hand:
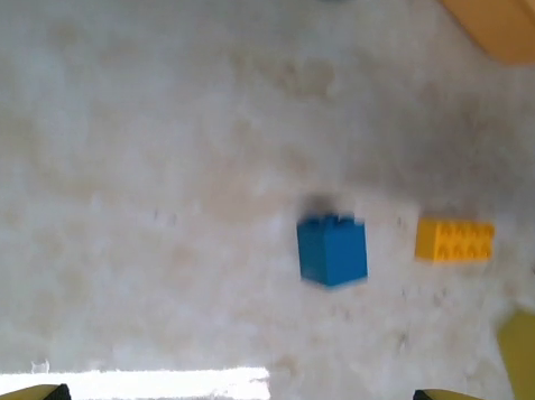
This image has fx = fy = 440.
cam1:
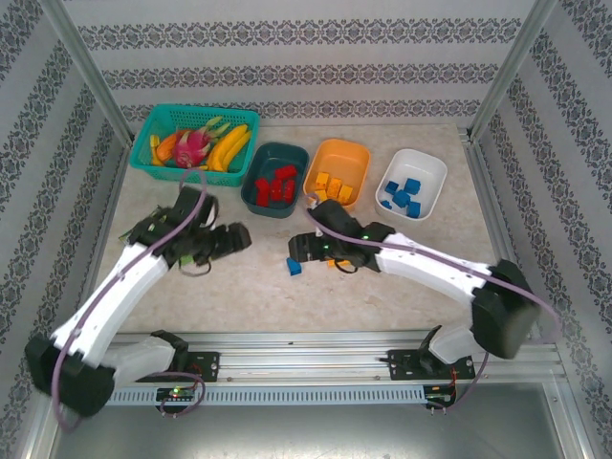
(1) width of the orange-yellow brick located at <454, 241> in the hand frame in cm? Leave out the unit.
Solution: 3.3
